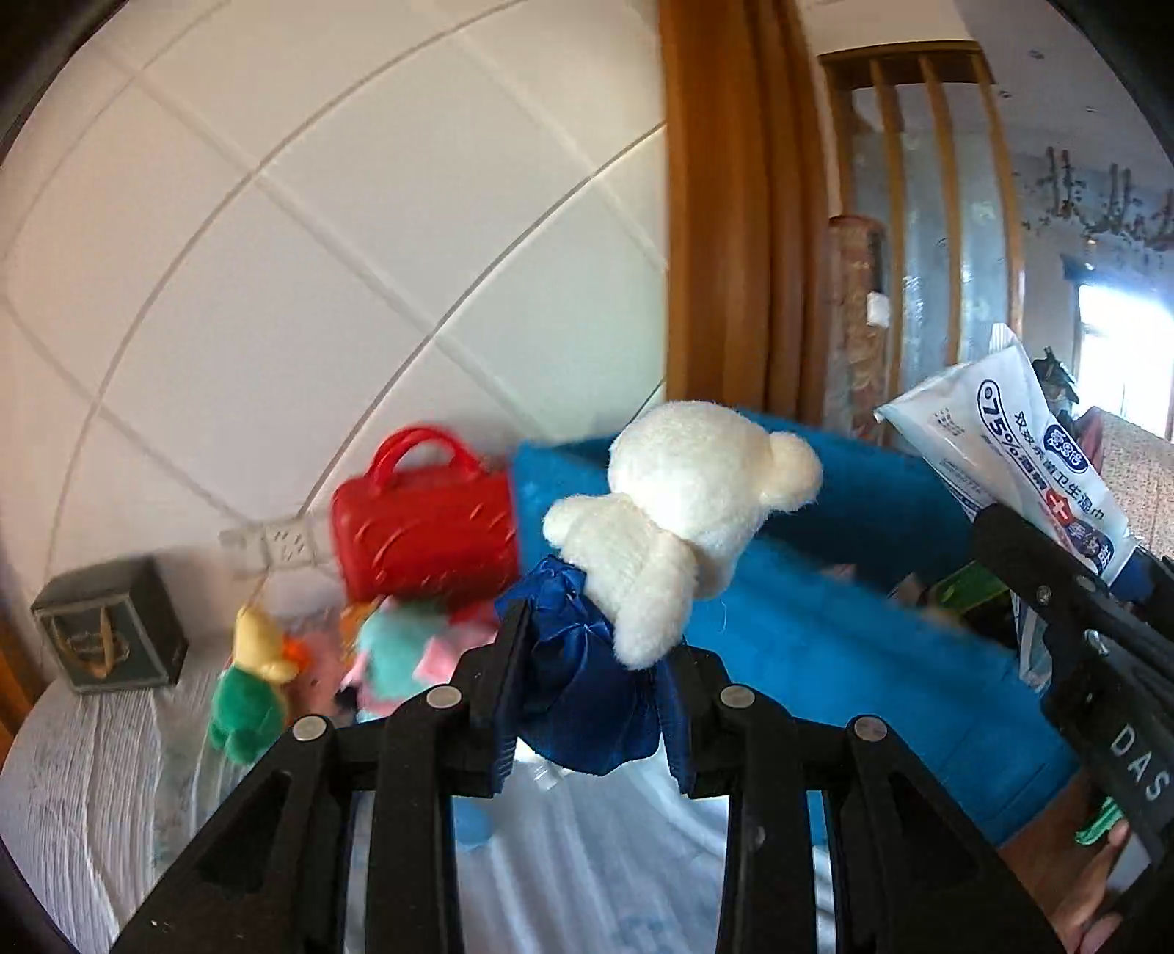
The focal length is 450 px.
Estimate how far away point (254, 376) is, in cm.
51.2
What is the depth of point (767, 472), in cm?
10.1
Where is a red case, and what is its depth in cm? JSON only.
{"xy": [422, 531], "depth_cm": 56.9}
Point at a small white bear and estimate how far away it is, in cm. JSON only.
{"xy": [695, 475], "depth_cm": 10.2}
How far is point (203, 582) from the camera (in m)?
0.53
